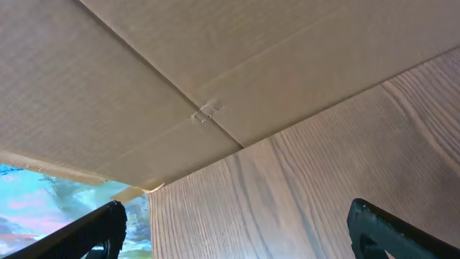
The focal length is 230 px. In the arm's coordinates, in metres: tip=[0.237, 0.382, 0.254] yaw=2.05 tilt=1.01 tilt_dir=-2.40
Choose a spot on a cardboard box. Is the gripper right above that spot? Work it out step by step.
Cardboard box: pixel (180, 72)
Where the gripper would land: (305, 243)
Offset right in the picture ~ -0.089 m
Offset up in the picture ~ 0.162 m
Picture right, in the arm's axes = (cos(yaw), sin(yaw)) = (cos(2.05), sin(2.05)) = (-0.461, 0.887)
Picture up, in the arm's axes = (-sin(yaw), cos(yaw)) = (-0.887, -0.461)
Move = offset right * picture right + offset up * picture up = -0.089 * (-0.461, 0.887) + 0.162 * (-0.887, -0.461) = (-0.103, -0.154) m
New position = tip + move = (0.237, 0.382) + (-0.103, -0.154) = (0.134, 0.228) m
Length of the move = sqrt((-0.103)**2 + (-0.154)**2) = 0.185 m
Lined up (within 0.02 m)? 0.185 >= 0.02, so no
